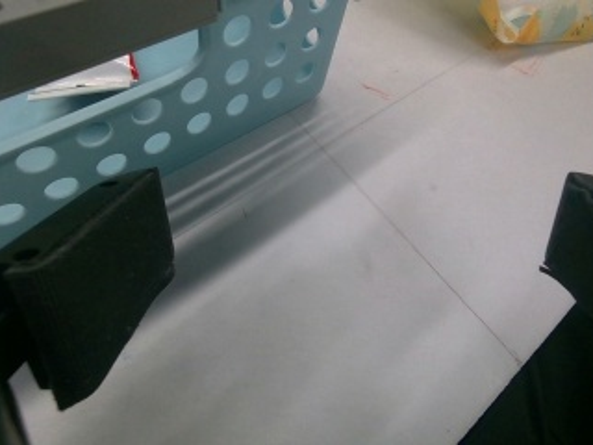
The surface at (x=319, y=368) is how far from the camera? Close to 12.7 centimeters.
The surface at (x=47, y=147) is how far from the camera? Close to 10.9 centimeters.
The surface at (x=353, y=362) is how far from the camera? Close to 12.8 centimeters.
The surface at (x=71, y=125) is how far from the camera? Close to 10.3 centimeters.
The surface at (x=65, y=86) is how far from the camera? Close to 14.5 centimeters.
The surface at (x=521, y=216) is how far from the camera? Close to 15.7 centimeters.
